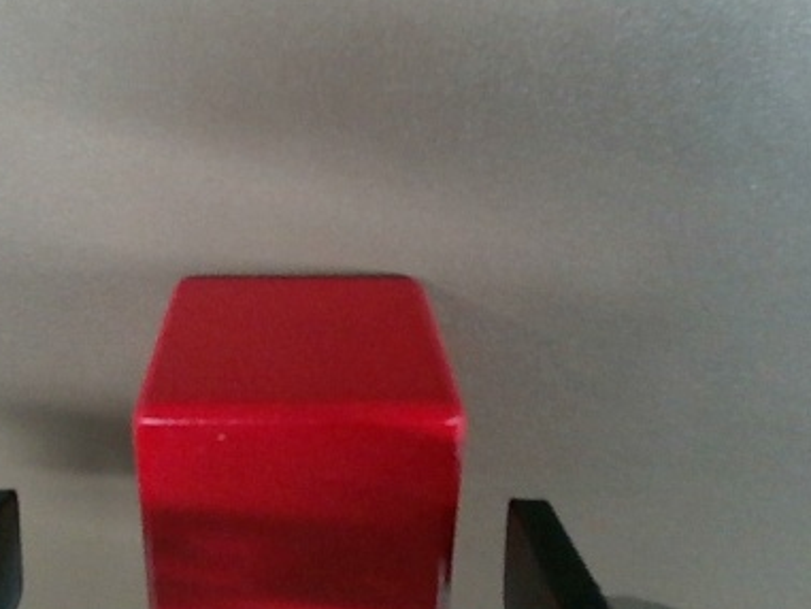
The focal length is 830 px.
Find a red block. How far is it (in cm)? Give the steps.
Pixel: (301, 420)
Opposite edges: (139, 466), (458, 466)
Size in pixels = 458 − 139 = 319 px
Actual size ≈ 4.8 cm
Distance = focal length × actual size ÷ size in pixels = 830 × 4.8 ÷ 319 = 12.5 cm
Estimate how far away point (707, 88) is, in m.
0.152
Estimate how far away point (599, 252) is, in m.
0.164
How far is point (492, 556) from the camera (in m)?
0.191
